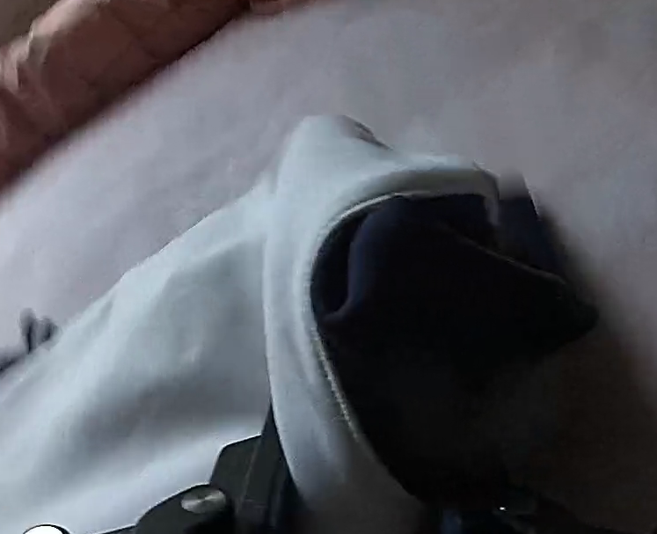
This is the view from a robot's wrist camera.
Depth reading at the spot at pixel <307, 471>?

Depth: 9.2 cm.

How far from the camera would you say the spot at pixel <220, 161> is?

It's about 38.5 cm away.

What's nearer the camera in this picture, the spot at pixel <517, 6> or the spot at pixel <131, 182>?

Closer: the spot at pixel <517, 6>

